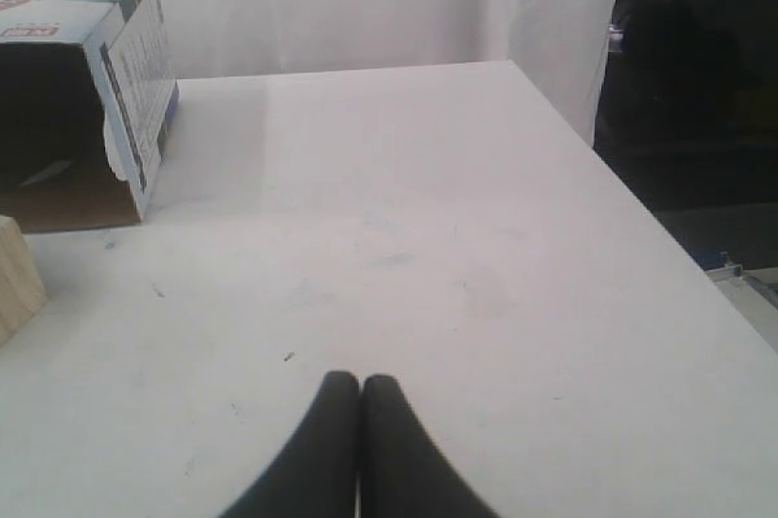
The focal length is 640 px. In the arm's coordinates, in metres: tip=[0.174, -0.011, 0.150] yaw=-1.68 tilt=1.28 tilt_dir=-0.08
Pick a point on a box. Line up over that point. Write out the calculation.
Box: at (44, 96)
Going straight down, the gripper lands: below the picture
Offset right in the picture ≈ -0.233 m
Offset up in the picture ≈ 0.368 m
Picture right, in the arm's axes = (cos(yaw), sin(yaw)) = (cos(-1.68), sin(-1.68)) = (-0.109, -0.994)
Picture up, in the arm's axes = (-sin(yaw), cos(yaw)) = (0.994, -0.109)
Move = offset right × picture right + offset up × picture up = -0.233 × (-0.109, -0.994) + 0.368 × (0.994, -0.109) = (0.391, 0.191) m
Goal = tip + move = (0.174, -0.011) + (0.391, 0.191) = (0.565, 0.180) m
Length of the move = √(0.391² + 0.191²) = 0.435 m
Lined up before the move (within 0.02 m)? 0.435 ≥ 0.02, so no
